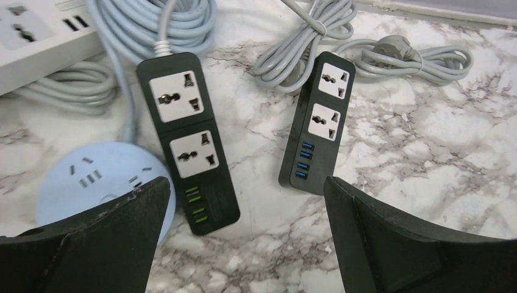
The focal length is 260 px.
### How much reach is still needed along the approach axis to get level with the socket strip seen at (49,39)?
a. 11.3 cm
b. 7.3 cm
a

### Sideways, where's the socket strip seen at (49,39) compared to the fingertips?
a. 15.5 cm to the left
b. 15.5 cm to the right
a

